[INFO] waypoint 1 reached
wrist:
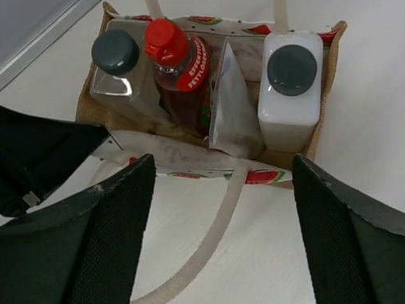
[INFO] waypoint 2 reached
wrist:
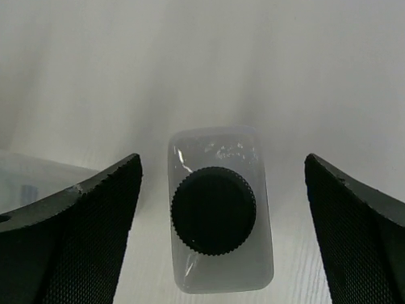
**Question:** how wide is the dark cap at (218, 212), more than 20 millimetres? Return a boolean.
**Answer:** True

